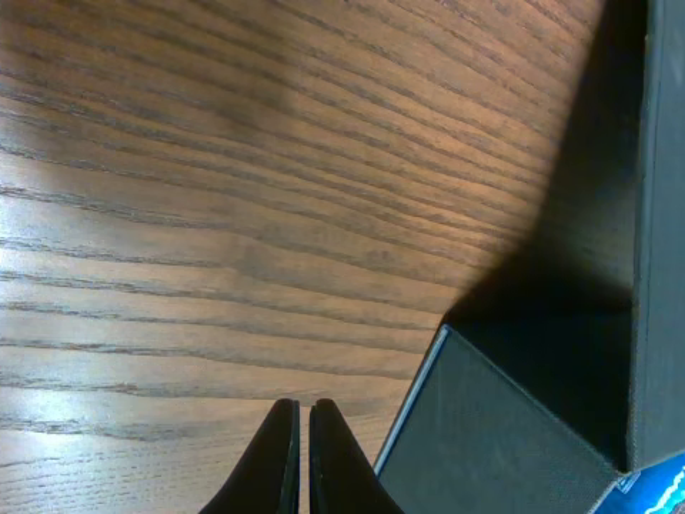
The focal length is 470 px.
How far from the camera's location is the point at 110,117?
0.331 feet

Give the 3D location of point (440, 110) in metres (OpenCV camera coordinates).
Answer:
(0.030, -0.046, 0.148)

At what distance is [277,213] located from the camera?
0.447ft

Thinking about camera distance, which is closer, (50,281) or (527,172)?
(50,281)

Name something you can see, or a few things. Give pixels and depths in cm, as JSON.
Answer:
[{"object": "container", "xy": [513, 427], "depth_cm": 17.3}]

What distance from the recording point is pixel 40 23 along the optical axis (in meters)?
0.09

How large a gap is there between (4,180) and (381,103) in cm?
9.9

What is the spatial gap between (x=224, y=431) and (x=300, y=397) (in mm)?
32

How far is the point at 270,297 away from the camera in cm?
15.0

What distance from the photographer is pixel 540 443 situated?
0.542 feet

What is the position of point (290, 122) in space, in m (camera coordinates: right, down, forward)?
(-0.014, -0.036, 0.124)

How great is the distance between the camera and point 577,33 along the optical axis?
163mm

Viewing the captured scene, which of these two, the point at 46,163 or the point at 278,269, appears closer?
the point at 46,163

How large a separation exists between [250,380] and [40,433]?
0.07 meters

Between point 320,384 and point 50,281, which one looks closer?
point 50,281

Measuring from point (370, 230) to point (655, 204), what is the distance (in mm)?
85

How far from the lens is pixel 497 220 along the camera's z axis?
19.0 cm

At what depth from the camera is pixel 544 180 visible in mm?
193
